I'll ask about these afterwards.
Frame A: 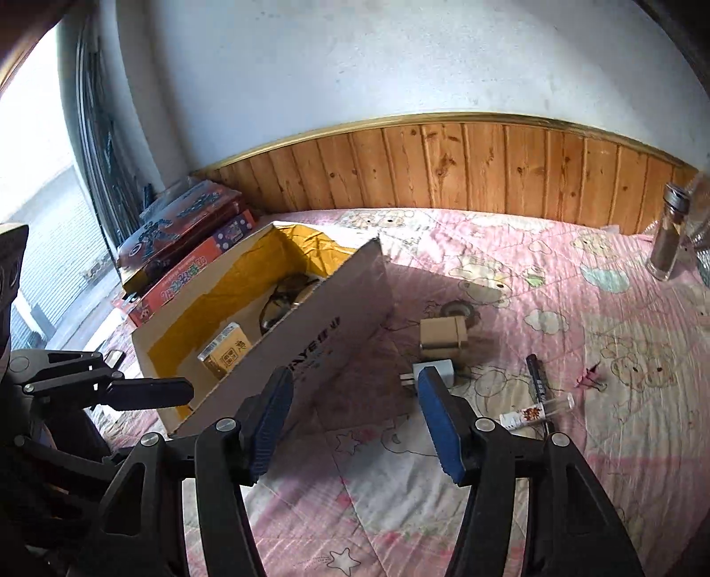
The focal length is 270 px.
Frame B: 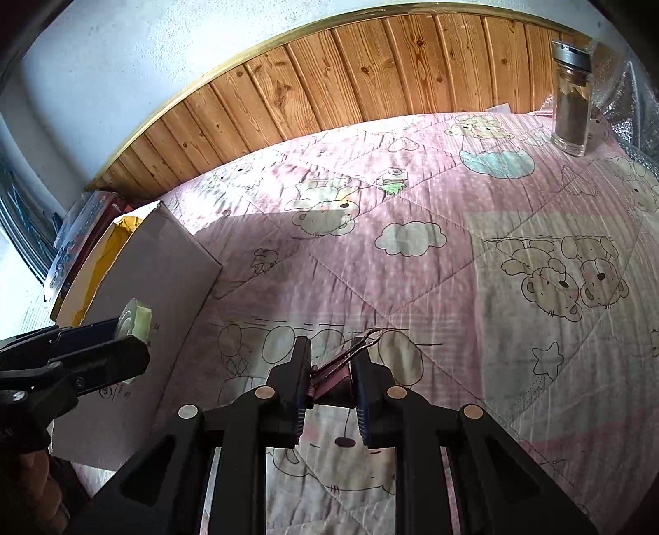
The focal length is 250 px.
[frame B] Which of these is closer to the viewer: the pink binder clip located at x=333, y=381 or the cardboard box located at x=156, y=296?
the pink binder clip

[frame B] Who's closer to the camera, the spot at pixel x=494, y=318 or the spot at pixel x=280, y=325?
the spot at pixel x=494, y=318

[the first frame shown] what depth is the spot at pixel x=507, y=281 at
37.4 cm

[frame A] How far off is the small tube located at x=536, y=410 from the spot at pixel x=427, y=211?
50.1 cm

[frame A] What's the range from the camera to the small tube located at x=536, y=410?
20.7 cm

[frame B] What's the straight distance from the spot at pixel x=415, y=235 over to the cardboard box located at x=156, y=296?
26.2 cm

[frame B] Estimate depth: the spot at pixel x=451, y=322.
17.4 cm

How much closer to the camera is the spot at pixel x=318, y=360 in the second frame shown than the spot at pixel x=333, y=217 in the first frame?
49.3 cm

